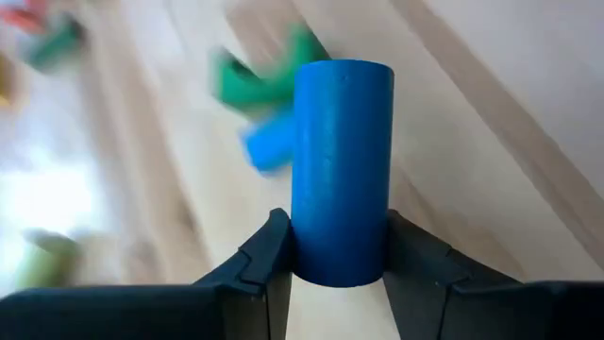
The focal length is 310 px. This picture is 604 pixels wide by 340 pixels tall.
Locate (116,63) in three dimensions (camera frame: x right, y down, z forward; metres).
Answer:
(-0.167, -0.097, 0.269)

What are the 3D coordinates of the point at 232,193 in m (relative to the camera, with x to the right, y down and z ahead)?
(-0.047, 0.013, 0.198)

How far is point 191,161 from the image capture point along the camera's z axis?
0.711ft

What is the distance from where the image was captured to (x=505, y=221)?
0.438ft

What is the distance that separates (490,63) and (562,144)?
0.157ft

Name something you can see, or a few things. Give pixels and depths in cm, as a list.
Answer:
- blue wooden cylinder [341,171]: 8.4 cm

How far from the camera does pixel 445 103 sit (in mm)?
150

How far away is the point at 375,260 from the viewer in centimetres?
8.8

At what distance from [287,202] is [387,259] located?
97 millimetres

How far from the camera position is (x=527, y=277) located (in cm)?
12.8

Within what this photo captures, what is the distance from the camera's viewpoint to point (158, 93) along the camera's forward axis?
9.46 inches

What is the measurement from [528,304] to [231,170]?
0.179 metres

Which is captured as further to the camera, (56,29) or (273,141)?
(56,29)

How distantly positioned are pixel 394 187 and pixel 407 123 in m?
0.034

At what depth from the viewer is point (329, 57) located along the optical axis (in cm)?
17.9

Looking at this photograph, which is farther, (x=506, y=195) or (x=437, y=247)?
(x=506, y=195)

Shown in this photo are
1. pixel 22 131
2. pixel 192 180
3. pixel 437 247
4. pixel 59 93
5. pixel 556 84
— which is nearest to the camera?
pixel 437 247

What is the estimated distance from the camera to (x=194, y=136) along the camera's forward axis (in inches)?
8.58
